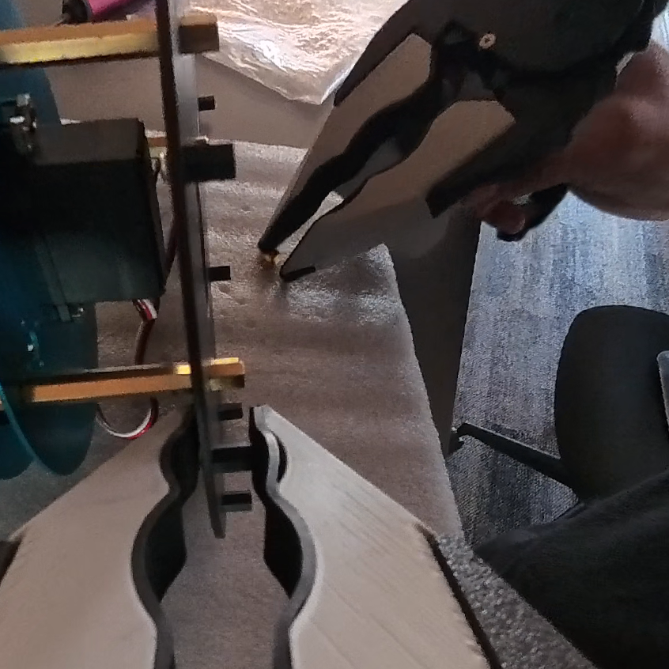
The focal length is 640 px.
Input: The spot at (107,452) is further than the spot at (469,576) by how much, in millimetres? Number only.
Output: 122
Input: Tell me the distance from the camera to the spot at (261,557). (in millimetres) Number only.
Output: 200
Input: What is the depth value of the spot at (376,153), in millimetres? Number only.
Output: 308
